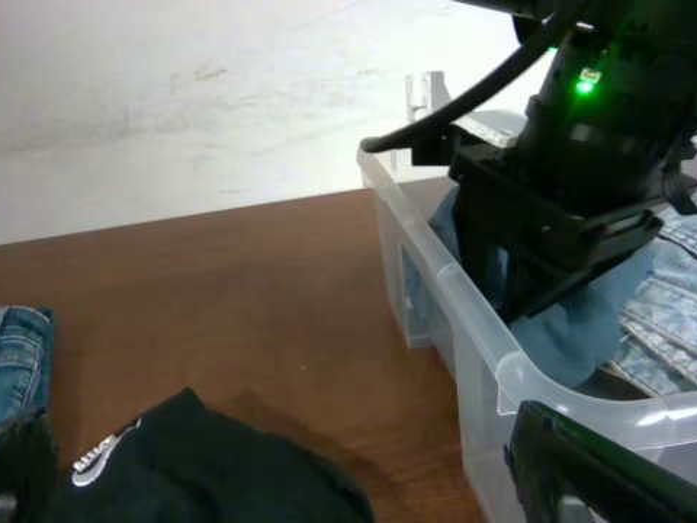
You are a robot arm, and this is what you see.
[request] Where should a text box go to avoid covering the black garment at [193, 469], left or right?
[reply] right
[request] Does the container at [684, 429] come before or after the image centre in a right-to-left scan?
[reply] before
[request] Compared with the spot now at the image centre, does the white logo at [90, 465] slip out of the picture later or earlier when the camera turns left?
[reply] later
